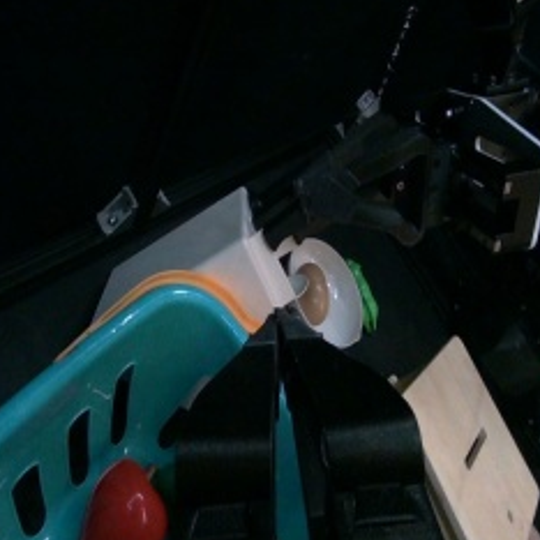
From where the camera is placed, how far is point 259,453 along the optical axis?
0.231ft

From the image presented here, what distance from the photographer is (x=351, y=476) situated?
0.230 feet

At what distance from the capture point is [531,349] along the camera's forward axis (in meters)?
0.57

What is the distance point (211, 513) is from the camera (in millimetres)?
69

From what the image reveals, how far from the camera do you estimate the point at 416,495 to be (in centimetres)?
7.1

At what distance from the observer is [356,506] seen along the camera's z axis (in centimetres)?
7.0

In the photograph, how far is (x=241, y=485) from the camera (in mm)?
69
